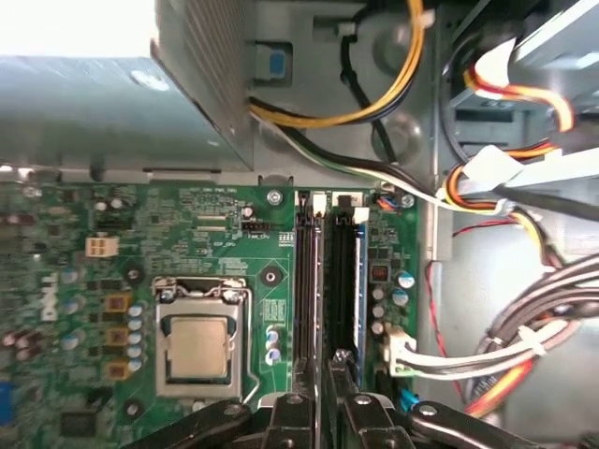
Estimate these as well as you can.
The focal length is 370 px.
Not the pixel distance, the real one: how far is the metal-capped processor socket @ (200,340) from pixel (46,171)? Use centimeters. Around 12.8cm.
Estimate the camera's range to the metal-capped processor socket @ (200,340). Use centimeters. 19.8cm or so.
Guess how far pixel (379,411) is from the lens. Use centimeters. Looks like 9.6cm.
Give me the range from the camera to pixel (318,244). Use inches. 7.6in from the camera.
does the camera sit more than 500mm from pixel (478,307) No
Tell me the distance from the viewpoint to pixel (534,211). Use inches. Roughly 7.0in.
